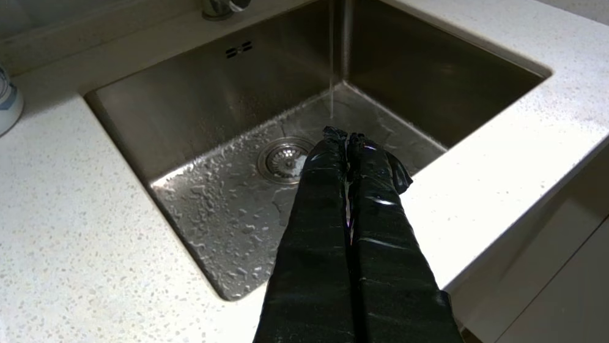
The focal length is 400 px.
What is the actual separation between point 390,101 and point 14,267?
65.2cm

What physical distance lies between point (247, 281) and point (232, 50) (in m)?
0.370

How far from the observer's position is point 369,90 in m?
0.823

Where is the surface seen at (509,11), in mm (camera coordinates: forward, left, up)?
(618, -318, 247)

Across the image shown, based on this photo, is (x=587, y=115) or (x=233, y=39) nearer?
(x=587, y=115)

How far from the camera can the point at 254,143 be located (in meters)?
0.751

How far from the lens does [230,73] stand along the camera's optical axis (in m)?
0.678

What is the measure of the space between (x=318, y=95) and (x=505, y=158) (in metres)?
0.481

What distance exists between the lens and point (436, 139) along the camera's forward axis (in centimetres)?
73.5

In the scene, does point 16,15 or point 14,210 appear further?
point 16,15

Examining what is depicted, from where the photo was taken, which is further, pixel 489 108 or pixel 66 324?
pixel 489 108

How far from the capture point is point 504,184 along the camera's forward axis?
15.49 inches

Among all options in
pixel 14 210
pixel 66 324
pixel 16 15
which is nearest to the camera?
pixel 66 324

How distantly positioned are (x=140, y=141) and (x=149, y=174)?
0.216ft

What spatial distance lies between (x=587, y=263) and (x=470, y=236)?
16.40 inches

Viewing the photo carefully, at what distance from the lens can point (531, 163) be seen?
409 mm

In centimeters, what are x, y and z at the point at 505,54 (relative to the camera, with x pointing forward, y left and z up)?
(55.9, -28.3, 16.3)

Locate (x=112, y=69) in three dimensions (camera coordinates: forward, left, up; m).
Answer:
(0.566, 0.274, 0.144)

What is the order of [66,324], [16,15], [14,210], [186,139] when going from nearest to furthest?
1. [66,324]
2. [14,210]
3. [16,15]
4. [186,139]

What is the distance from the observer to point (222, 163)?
28.08 inches

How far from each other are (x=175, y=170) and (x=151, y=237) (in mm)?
349

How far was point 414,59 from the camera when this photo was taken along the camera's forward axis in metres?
0.694

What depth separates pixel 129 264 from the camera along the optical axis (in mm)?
347
